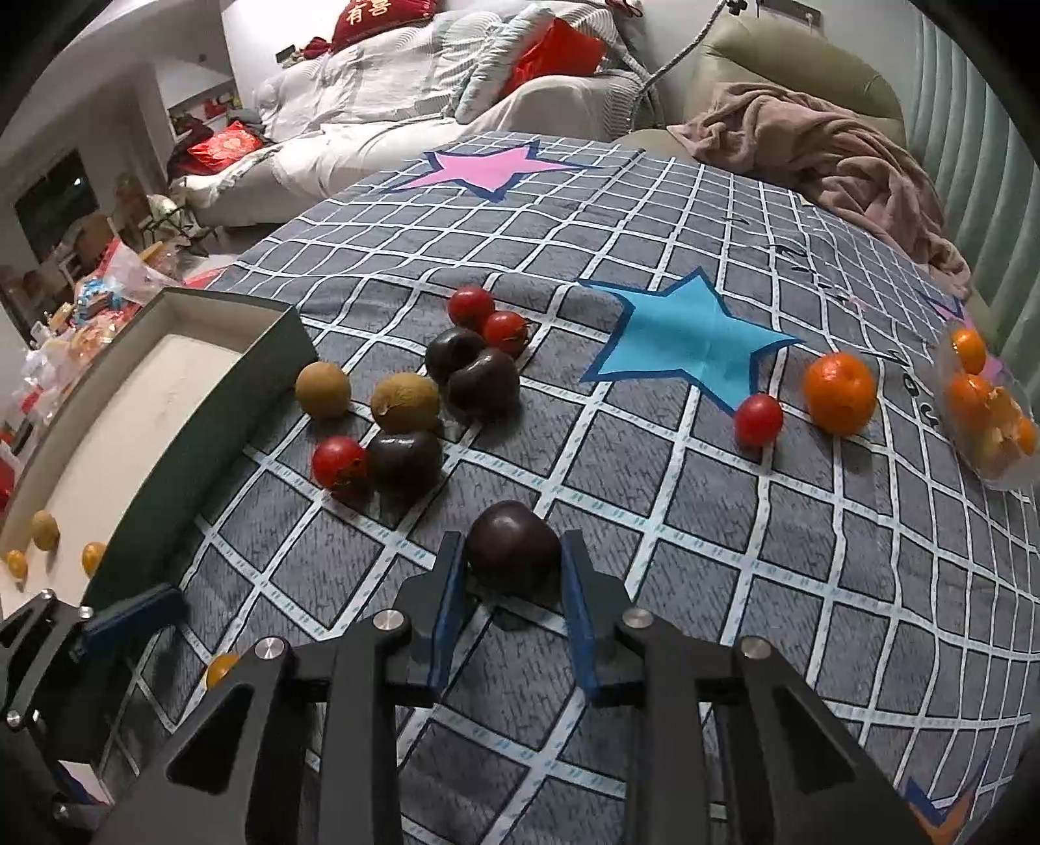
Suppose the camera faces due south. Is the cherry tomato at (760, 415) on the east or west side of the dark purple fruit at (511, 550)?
west
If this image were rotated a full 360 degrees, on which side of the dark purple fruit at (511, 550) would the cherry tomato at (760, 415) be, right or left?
right
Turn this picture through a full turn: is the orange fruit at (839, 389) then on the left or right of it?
right
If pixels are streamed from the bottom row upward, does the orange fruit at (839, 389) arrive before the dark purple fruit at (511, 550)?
no
